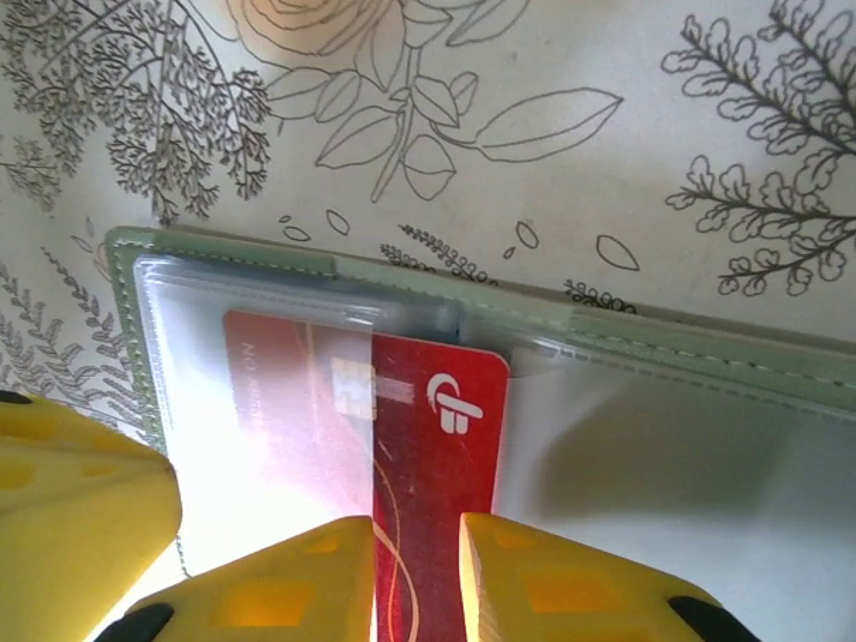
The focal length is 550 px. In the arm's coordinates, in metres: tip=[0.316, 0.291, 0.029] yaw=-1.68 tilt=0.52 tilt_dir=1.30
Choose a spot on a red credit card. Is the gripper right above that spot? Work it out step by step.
Red credit card: at (365, 424)
Where the gripper would land: (432, 521)
Offset right in the image ≈ -0.012 m
Offset up in the image ≈ 0.017 m
Image right, in the arm's axes = (cos(yaw), sin(yaw)) = (cos(-1.68), sin(-1.68)) = (-0.109, -0.994)
Image up, in the arm's axes = (-sin(yaw), cos(yaw)) = (0.994, -0.109)
Move = offset right · image right + offset up · image up = -0.012 · (-0.109, -0.994) + 0.017 · (0.994, -0.109) = (0.018, 0.010) m
New position = tip + move = (0.316, 0.291) + (0.018, 0.010) = (0.334, 0.301) m
Distance to move = √(0.018² + 0.010²) = 0.021 m
Lined up (within 0.02 m)? 0.021 ≥ 0.02, so no
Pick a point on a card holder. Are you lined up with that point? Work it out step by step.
Card holder: at (691, 452)
Where the gripper would land: (432, 521)
Offset right in the image ≈ 0.038 m
Offset up in the image ≈ 0.022 m
Image right, in the arm's axes = (cos(yaw), sin(yaw)) = (cos(-1.68), sin(-1.68)) = (-0.109, -0.994)
Image up, in the arm's axes = (-sin(yaw), cos(yaw)) = (0.994, -0.109)
Move = offset right · image right + offset up · image up = 0.038 · (-0.109, -0.994) + 0.022 · (0.994, -0.109) = (0.018, -0.040) m
New position = tip + move = (0.316, 0.291) + (0.018, -0.040) = (0.334, 0.251) m
Distance to move = √(0.018² + (-0.040)²) = 0.044 m
Lined up (within 0.02 m)? 0.044 ≥ 0.02, so no
